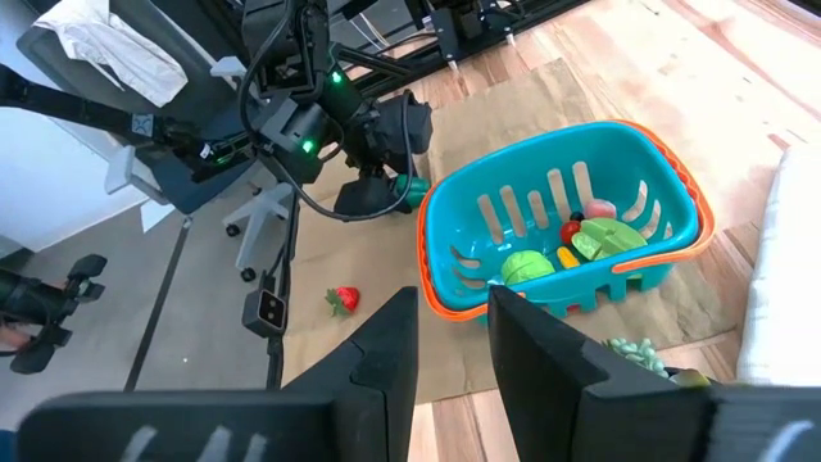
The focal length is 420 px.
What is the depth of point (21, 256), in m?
3.27
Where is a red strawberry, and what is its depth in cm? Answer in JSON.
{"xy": [343, 297], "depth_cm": 50.4}
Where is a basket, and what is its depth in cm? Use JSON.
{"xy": [494, 212], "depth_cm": 47.4}
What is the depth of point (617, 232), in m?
0.39
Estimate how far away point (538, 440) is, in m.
0.07
